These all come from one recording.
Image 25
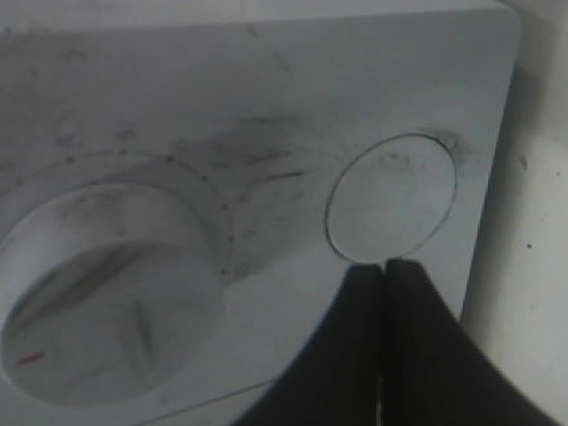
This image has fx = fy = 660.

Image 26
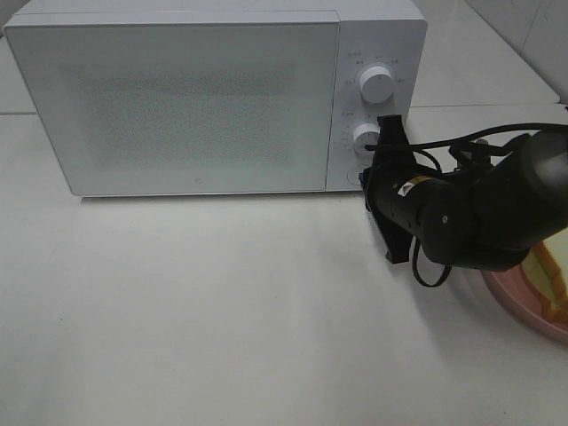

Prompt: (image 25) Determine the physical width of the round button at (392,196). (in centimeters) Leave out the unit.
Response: 3.6

